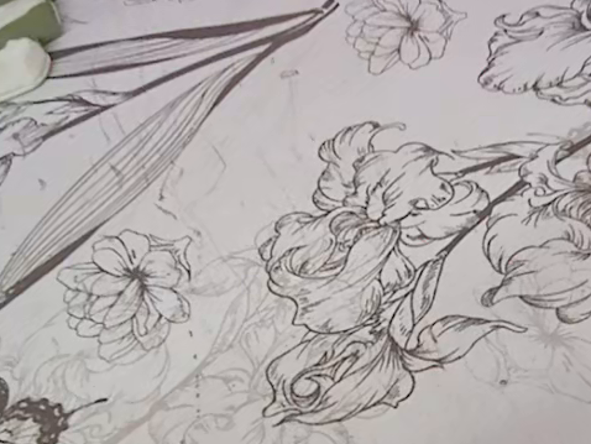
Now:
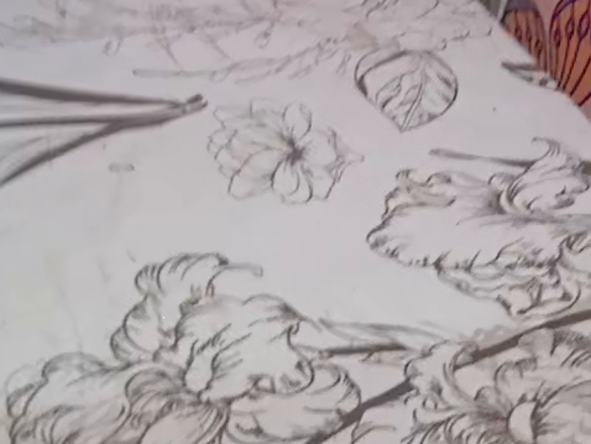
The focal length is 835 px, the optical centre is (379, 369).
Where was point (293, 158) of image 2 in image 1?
[412, 31]
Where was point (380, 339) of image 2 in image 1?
[497, 154]
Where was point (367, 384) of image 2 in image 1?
[493, 188]
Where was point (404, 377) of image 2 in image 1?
[519, 177]
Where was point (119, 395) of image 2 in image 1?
[326, 232]
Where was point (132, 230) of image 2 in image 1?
[308, 118]
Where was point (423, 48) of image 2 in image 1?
out of view
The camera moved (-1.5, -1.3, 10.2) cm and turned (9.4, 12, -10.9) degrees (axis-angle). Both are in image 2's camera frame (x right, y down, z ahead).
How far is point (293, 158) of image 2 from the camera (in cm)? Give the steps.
Match in image 1: (412, 31)
Lens distortion: small, but non-square pixels can throw off triangulation
Estimated depth: about 30.9 cm
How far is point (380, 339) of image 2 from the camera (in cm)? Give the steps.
Match in image 1: (497, 154)
Lens distortion: small, but non-square pixels can throw off triangulation
Estimated depth: about 25.1 cm
